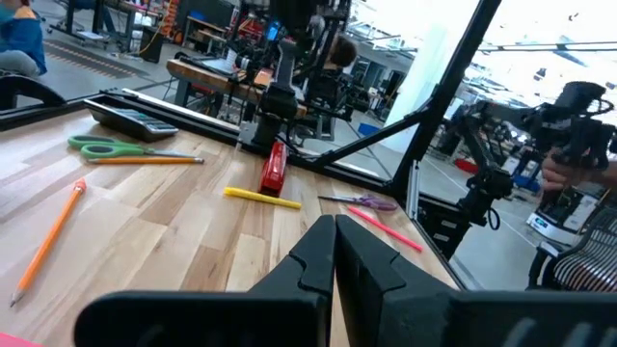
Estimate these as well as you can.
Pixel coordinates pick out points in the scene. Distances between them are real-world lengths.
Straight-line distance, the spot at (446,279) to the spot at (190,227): 41.1 cm.
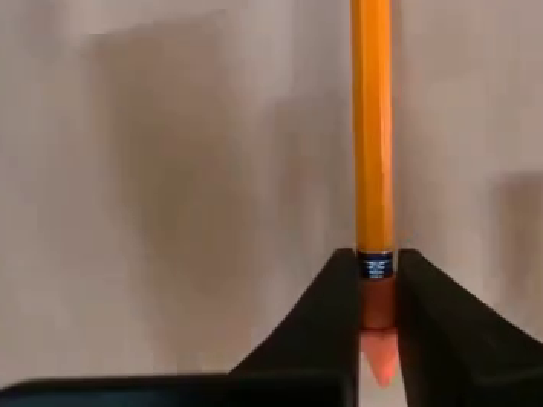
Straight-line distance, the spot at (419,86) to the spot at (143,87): 6.8 cm.
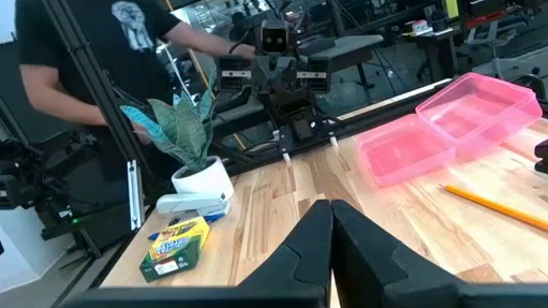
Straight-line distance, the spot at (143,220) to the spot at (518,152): 67.6 cm.
